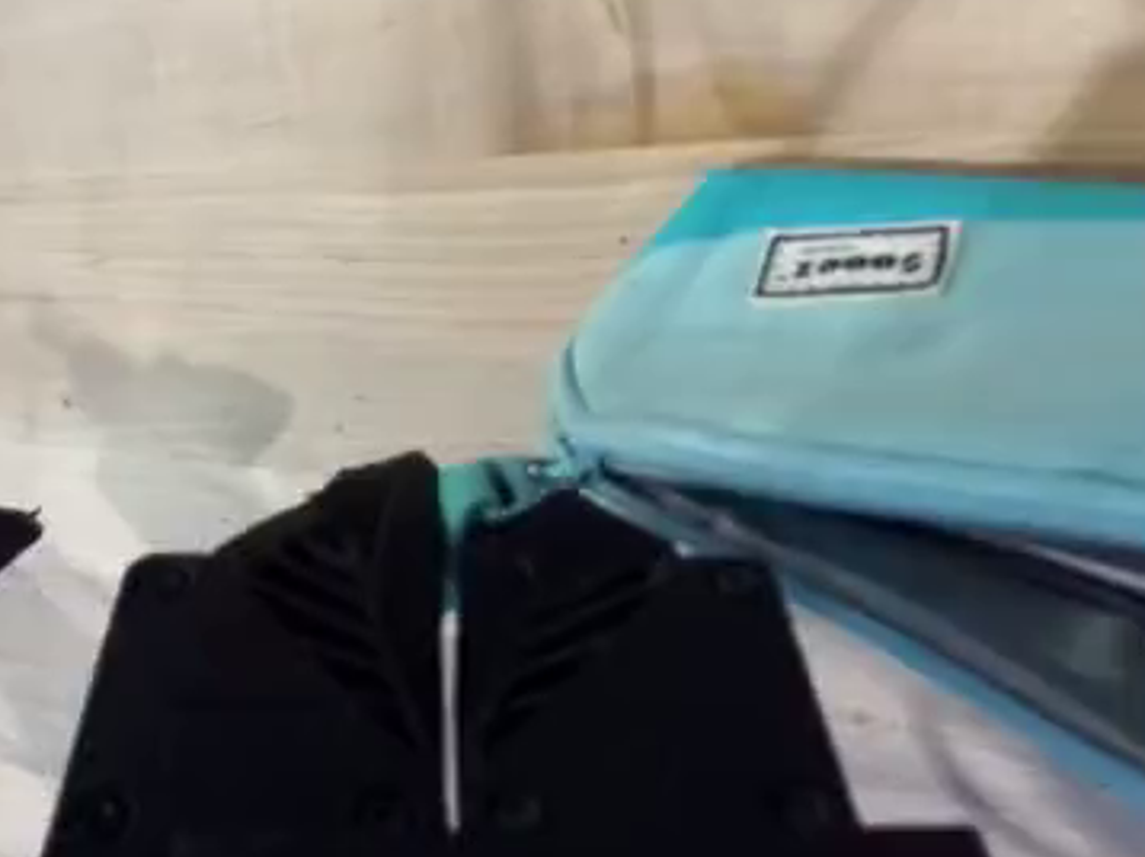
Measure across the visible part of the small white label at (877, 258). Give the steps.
Real size ≈ 3.5 cm
Edge pixels: (764, 264), (956, 255)
Size in the image = sqrt((956 - 764)^2 + (264 - 255)^2) = 192 px
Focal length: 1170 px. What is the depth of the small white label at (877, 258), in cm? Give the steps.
Distance = focal length * real size / size in the image = 1170 * 3.5 / 192 = 21.3 cm
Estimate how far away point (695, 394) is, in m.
0.221
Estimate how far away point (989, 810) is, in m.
0.272
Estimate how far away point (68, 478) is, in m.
0.411
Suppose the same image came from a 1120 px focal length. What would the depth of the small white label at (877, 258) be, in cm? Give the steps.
Distance = focal length * real size / size in the image = 1120 * 3.5 / 192 = 20.4 cm
